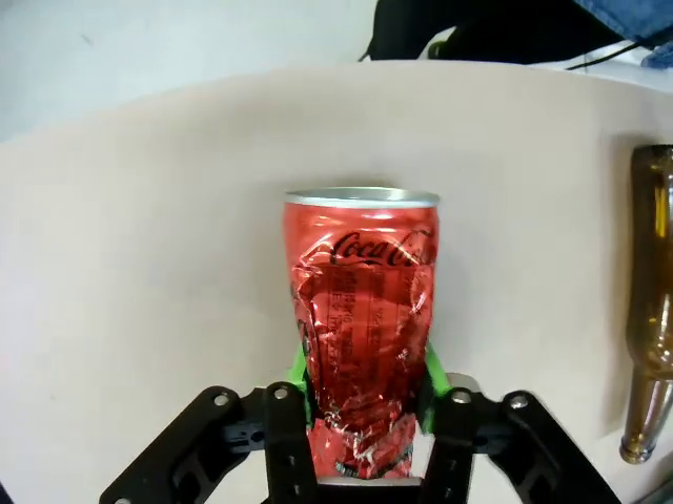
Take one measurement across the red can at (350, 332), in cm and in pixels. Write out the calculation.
True size ≈ 4.1 cm
Endpoints: (300, 332), (427, 332)
Size in pixels = 427 - 300 = 127 px
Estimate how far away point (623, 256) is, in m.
0.153
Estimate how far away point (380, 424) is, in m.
0.124
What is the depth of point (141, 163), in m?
0.134
